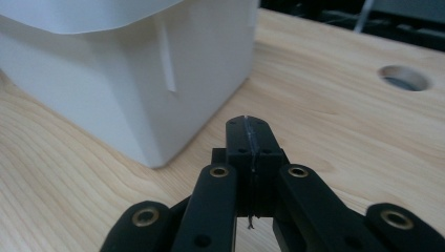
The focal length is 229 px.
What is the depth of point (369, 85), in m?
0.245
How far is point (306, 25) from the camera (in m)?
0.348
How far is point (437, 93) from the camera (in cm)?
23.5
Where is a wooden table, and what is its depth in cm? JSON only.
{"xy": [336, 126], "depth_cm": 20.5}
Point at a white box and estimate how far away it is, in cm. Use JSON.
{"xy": [130, 79], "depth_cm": 11.4}
